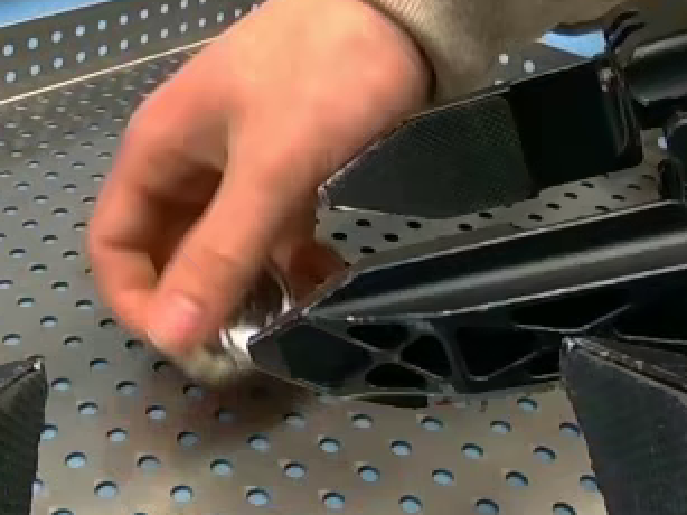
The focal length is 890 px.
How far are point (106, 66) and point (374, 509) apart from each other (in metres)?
0.342

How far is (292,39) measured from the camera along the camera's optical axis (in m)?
0.234

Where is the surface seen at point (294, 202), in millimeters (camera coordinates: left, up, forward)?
(13, 14, 233)

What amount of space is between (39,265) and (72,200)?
0.163 ft

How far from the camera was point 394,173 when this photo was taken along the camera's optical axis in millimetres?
218

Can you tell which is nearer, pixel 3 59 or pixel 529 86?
pixel 529 86

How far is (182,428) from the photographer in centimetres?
27.6

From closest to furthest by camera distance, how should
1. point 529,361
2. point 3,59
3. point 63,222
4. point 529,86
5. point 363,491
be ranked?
1. point 529,361
2. point 529,86
3. point 363,491
4. point 63,222
5. point 3,59

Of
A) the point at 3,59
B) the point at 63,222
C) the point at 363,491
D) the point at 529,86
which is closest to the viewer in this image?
the point at 529,86

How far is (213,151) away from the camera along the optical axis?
246 mm

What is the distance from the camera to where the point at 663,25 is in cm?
15.6

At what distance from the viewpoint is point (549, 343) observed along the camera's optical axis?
5.76 inches

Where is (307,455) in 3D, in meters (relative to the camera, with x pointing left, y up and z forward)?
(0.011, -0.061, 0.272)

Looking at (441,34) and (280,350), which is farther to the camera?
(441,34)

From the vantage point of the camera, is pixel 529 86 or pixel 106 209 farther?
pixel 106 209

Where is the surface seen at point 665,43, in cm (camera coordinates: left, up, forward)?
(-5.2, 3.5, 15.1)

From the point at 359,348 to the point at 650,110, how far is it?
0.207ft

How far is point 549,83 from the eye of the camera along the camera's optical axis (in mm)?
205

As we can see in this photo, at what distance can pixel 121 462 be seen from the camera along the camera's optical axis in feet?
0.858

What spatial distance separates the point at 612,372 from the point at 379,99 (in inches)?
5.56

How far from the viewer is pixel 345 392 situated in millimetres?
166

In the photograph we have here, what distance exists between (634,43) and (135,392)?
19.4cm

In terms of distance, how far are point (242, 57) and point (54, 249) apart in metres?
0.154
